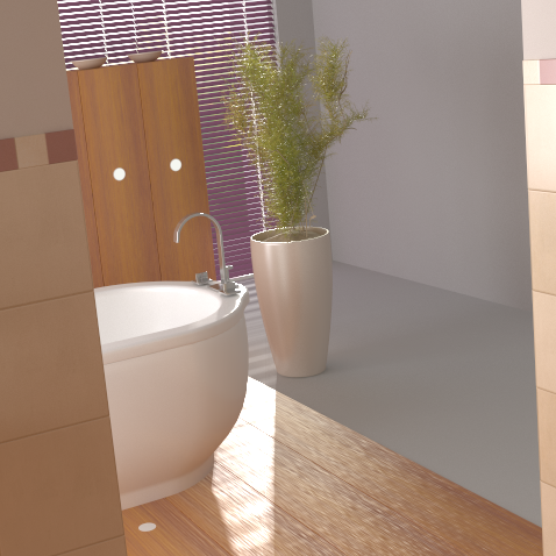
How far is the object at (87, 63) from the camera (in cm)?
462.9
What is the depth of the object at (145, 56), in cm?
472.6
